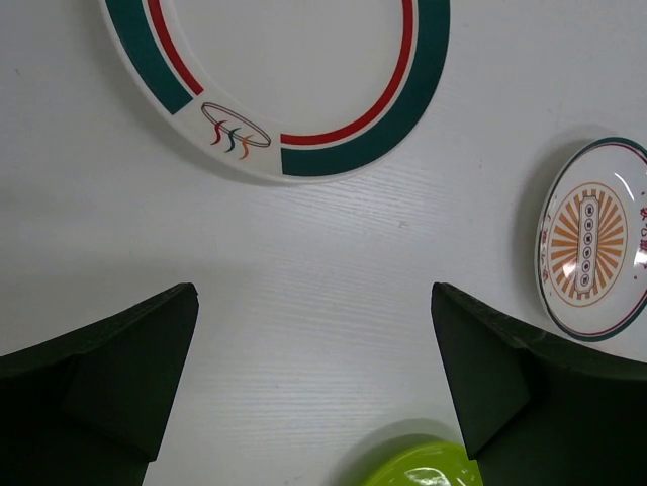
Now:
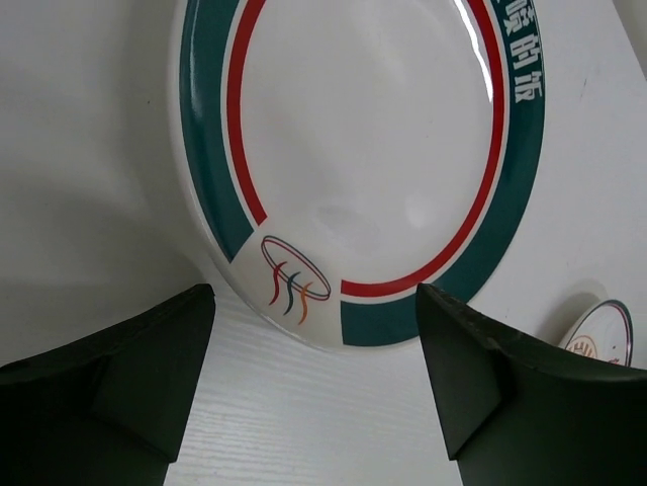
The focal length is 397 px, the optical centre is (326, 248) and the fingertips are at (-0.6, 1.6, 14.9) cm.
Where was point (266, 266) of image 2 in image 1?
[207, 122]
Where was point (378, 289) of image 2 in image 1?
[314, 139]
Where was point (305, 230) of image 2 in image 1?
[242, 100]
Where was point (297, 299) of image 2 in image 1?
[238, 144]
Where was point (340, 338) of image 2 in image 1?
[280, 170]
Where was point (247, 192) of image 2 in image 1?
[181, 72]
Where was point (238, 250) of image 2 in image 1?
[178, 109]
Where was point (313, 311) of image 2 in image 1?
[255, 152]
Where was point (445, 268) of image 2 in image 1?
[377, 120]
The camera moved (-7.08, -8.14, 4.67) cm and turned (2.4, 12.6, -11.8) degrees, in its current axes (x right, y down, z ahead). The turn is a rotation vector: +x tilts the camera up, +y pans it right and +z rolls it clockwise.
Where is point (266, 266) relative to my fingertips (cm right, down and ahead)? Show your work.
Same point in image 1: (207, 122)
Lens distortion: small
Corrected for the turn = (207, 122) rotated by (-2.4, -12.6, 11.8) degrees = (137, 97)
Shift in y = 97 - 266 = -169 px
Pixels from centre = 97 - 248 = -151 px
Depth = (focal length * move down - pixels from centre * move ahead) / shift = (397 * (-8.14) - (-151) * 4.67) / (-169) = (-3231.58 - (-705.17)) / (-169) = -2526.41 / (-169) = 14.9 cm
Right of the camera = (x - centre x) * depth / focal length = (266 - 326) * 14.9 / 397 = -2.3 cm
Down from the camera = (y - centre y) * depth / focal length = (266 - 248) * 14.9 / 397 = 0.7 cm
Offset = (right, down, depth) - fingertips = (-2.3, 0.7, 14.9) - (-0.6, 1.6, 14.9) = (-1.7, -0.9, 0.0) cm
Would the fingertips close on that exact spot? maybe
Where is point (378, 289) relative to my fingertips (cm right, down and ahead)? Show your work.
Same point in image 1: (314, 139)
Lens distortion: small
Corrected for the turn = (314, 139) rotated by (-2.4, -12.6, 11.8) degrees = (247, 145)
Shift in y = 145 - 289 = -144 px
Pixels from centre = 145 - 248 = -103 px
Depth = (focal length * move down - pixels from centre * move ahead) / shift = (397 * (-8.14) - (-103) * 4.67) / (-144) = (-3231.58 - (-481.01)) / (-144) = -2750.57 / (-144) = 19.1 cm
Right of the camera = (x - centre x) * depth / focal length = (378 - 326) * 19.1 / 397 = 2.5 cm
Down from the camera = (y - centre y) * depth / focal length = (289 - 248) * 19.1 / 397 = 2.0 cm
Offset = (right, down, depth) - fingertips = (2.5, 2.0, 19.1) - (-0.6, 1.6, 14.9) = (3.1, 0.4, 4.2) cm
Would the fingertips close on that exact spot? no
